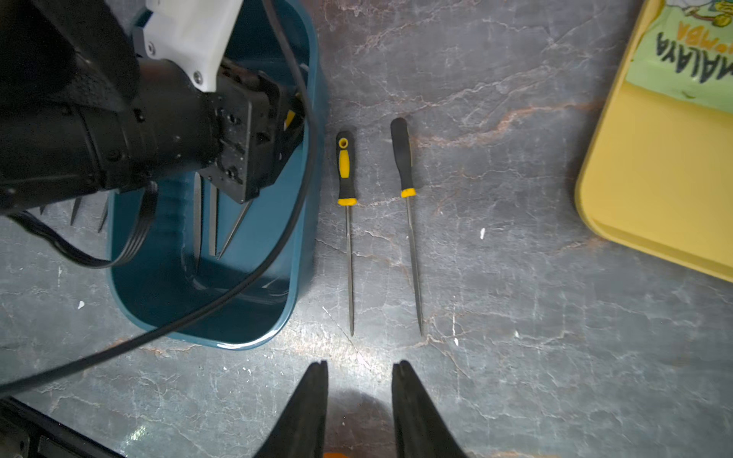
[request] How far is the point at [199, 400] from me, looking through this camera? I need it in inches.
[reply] roughly 10.6 inches
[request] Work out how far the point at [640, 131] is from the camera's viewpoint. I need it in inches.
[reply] roughly 7.5 inches
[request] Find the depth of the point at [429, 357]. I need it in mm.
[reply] roughly 226 millimeters
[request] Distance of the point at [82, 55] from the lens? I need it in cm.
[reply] roughly 8.5 centimeters
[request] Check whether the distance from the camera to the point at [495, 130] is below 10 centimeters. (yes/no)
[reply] no
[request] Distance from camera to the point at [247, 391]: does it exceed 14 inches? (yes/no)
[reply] no
